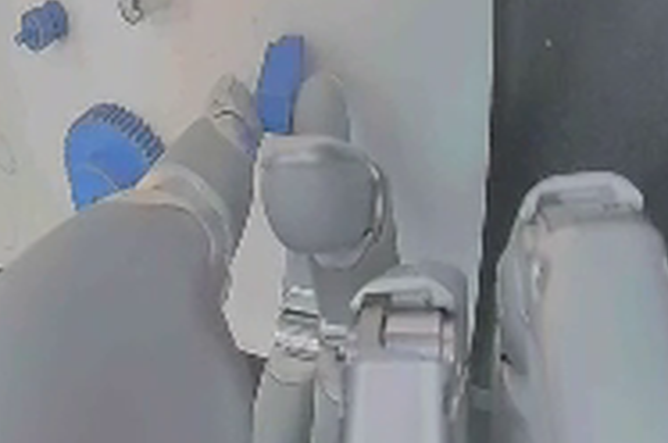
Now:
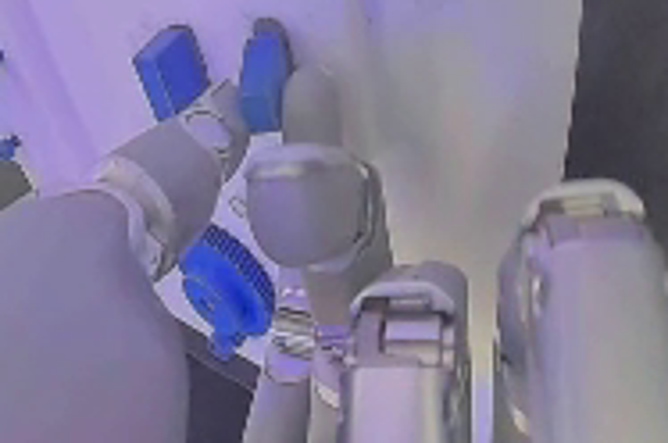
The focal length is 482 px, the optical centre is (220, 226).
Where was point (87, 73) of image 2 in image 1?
out of view
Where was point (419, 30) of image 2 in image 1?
out of view
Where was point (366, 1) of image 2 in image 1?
out of view
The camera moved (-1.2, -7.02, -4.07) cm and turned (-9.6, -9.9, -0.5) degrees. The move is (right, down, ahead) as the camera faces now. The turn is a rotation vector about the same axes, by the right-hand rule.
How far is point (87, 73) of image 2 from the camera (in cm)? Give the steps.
In image 1: out of view, so can't triangulate
Depth by eye: about 22.1 cm
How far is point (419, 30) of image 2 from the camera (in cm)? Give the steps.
In image 1: out of view, so can't triangulate
Depth by eye: about 10.5 cm
